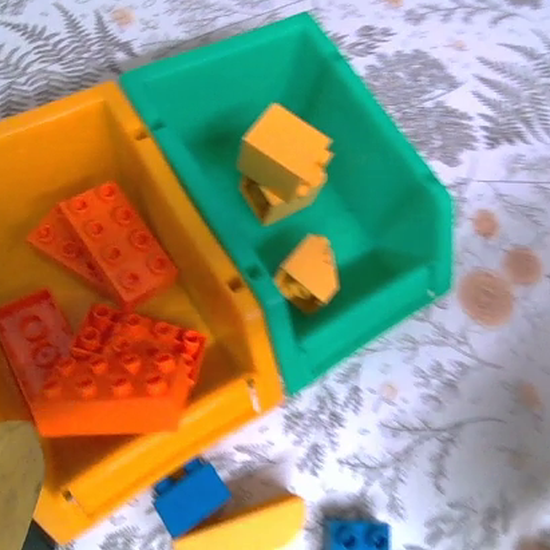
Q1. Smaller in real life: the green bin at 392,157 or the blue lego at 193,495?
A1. blue lego

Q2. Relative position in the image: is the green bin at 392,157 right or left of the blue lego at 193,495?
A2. right

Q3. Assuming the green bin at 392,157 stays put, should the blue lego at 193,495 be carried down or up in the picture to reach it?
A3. up

